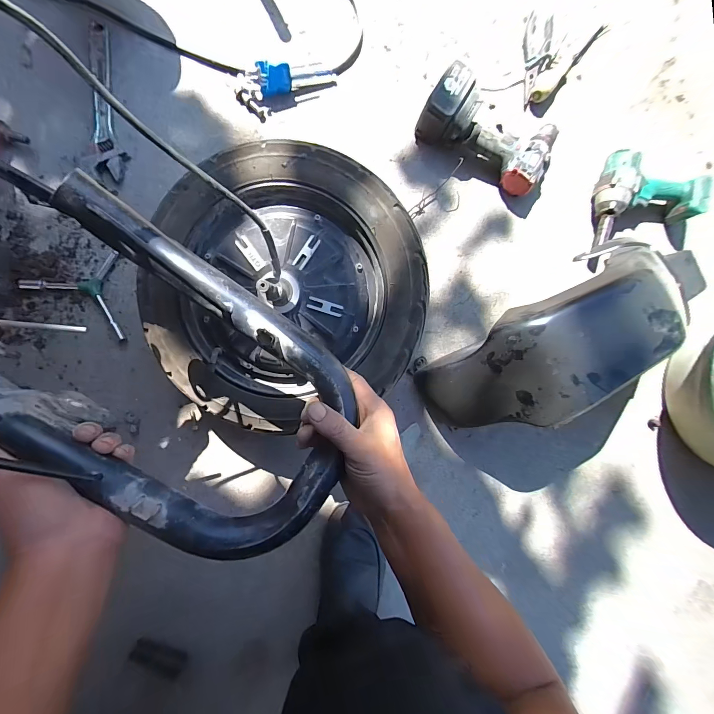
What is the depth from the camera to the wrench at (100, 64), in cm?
54.8
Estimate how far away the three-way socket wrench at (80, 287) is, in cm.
51.6
